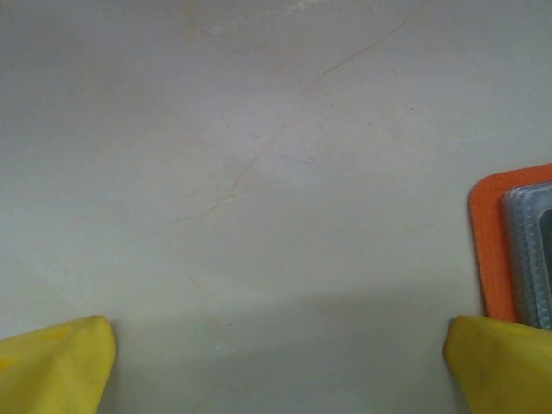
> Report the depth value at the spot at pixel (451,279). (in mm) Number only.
90
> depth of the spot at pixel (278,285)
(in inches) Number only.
3.6
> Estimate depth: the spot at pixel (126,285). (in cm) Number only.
9.4
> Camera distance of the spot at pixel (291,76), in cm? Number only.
8.9
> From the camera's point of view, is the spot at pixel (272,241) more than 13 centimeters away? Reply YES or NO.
NO.
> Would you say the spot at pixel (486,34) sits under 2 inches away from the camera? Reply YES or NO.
NO.
